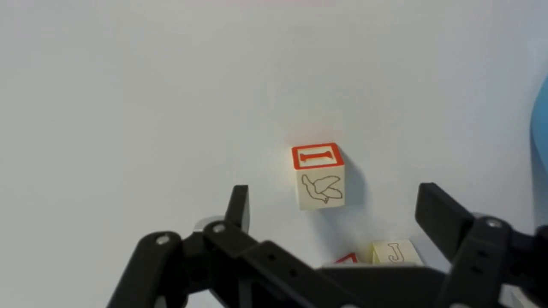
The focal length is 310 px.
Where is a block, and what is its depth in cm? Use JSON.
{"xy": [318, 164], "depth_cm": 18.1}
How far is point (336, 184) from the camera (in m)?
0.184
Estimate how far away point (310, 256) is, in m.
0.255
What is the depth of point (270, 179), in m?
0.216
